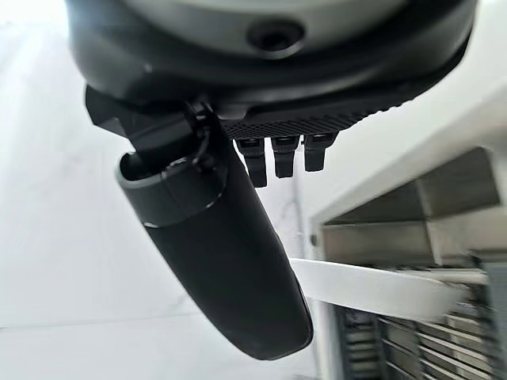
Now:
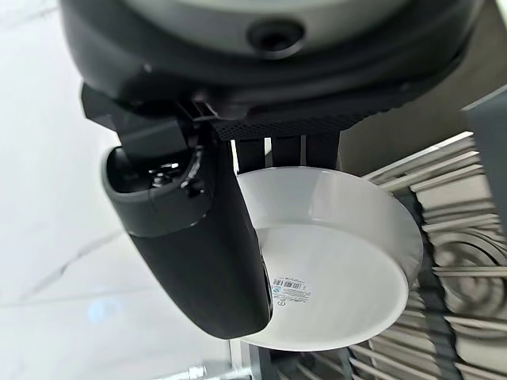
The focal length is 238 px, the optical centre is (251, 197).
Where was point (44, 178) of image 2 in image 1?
hidden
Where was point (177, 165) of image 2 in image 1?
moved
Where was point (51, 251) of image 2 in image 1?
hidden
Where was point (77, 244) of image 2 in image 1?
hidden
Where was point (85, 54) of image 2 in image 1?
on the gripper
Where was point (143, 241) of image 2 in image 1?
on the gripper
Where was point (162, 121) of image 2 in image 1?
on the gripper
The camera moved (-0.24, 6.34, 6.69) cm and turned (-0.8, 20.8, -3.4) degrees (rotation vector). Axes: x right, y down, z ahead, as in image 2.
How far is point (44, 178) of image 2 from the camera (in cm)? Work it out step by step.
Match in image 1: hidden, so can't triangulate
Depth by eye ≈ 40.5 cm
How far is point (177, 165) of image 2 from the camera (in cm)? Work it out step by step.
Match in image 1: it moved, so can't triangulate
Depth by eye ≈ 6.0 cm
